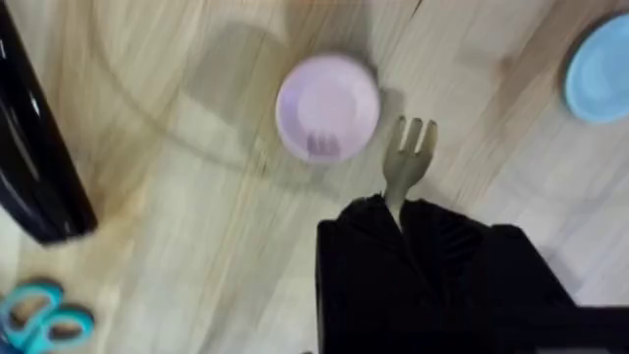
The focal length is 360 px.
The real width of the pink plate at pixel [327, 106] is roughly 7.9 centimeters.
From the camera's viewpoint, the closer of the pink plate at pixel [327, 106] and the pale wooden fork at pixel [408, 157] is the pale wooden fork.
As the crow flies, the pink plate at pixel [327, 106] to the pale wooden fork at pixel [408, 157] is 9.9 centimeters.
